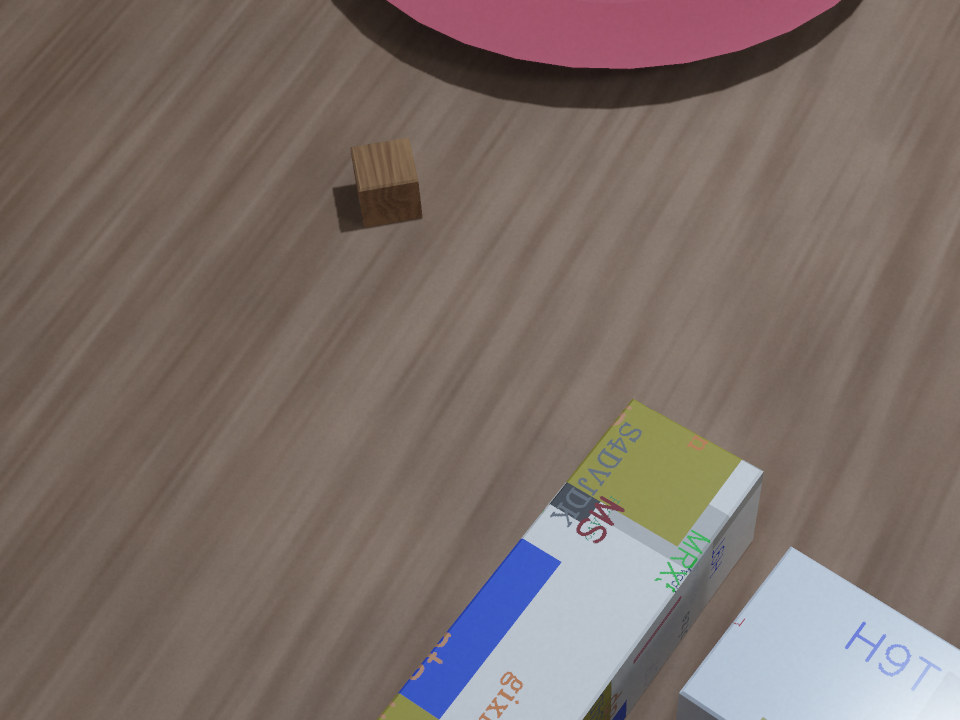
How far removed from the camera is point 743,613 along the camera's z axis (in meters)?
0.458

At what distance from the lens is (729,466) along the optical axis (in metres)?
0.499

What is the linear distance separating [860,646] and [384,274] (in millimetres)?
217

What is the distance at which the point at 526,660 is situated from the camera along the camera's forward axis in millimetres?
468

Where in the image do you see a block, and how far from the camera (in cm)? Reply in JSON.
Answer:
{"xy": [386, 182], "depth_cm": 59.2}

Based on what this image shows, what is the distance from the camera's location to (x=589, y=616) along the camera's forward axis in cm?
47.4

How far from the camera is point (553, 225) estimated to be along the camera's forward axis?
604 millimetres

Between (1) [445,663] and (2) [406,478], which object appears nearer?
(1) [445,663]

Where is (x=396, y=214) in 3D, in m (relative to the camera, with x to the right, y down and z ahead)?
(-0.028, -0.049, 0.604)

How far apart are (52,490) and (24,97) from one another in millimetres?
171

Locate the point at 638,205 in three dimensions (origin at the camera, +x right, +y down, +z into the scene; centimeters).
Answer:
(5.4, -5.3, 60.7)

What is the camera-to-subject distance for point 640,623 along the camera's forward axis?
1.550 ft

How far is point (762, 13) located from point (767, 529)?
20.2 centimetres

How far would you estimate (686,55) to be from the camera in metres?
0.619

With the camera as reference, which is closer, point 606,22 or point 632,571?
point 632,571

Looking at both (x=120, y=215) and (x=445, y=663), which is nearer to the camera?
(x=445, y=663)

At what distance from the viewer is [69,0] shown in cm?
67.8

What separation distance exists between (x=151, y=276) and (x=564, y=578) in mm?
198
